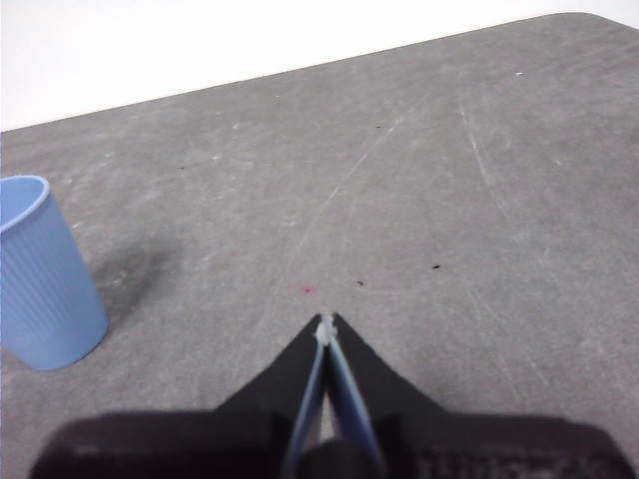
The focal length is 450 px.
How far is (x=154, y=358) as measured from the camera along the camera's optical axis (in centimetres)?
28.2

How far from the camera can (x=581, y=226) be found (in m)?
0.30

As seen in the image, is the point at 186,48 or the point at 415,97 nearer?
the point at 415,97

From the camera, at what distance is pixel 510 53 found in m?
0.59

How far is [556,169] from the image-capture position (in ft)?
1.19

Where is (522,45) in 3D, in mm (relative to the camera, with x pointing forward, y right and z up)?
(606, 261, 258)

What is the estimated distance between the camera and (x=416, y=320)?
26.7 cm

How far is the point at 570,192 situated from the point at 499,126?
0.13 meters

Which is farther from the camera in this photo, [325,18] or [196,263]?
[325,18]

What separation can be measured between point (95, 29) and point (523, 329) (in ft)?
2.31

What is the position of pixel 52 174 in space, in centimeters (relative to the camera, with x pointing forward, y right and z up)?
(54.8, -33.3, 7.7)

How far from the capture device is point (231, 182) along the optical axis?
1.475ft

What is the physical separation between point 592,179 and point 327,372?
313 millimetres

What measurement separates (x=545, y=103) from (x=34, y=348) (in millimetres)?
484

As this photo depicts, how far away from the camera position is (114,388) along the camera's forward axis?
26.9 cm

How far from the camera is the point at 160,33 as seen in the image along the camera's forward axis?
671 millimetres

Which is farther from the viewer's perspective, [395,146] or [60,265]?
[395,146]
